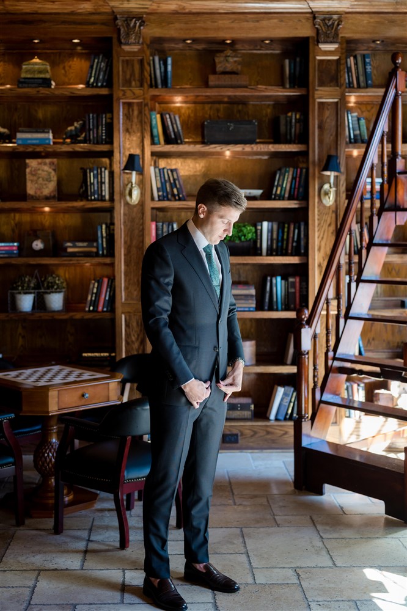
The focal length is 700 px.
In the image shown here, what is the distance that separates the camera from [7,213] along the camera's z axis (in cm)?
573

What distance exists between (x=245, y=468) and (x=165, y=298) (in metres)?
2.47

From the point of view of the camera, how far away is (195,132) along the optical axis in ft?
18.8

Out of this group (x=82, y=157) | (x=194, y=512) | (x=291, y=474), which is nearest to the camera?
(x=194, y=512)

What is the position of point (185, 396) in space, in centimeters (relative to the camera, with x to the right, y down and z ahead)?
(-7, 36, 279)

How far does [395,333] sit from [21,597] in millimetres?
3905

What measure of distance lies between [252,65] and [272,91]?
1.50 ft

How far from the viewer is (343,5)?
5168 millimetres

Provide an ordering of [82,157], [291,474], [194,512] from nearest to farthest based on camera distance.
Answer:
[194,512] < [291,474] < [82,157]

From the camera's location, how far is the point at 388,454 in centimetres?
521

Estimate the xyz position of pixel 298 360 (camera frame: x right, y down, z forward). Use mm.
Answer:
(613, 353, 4496)

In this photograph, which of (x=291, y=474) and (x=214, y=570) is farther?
(x=291, y=474)

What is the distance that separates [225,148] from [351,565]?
128 inches

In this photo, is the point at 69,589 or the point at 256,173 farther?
the point at 256,173

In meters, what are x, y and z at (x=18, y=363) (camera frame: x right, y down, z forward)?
(-1.43, 0.45, 5.40)

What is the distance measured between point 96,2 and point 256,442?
3514mm

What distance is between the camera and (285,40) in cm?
547

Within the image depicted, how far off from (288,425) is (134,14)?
10.9 ft

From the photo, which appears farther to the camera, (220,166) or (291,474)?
(220,166)

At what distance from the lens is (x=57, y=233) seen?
5.76 metres

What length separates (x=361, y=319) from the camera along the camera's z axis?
4.65 meters

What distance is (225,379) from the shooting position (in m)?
2.95

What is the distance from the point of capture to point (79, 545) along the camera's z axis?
357 centimetres
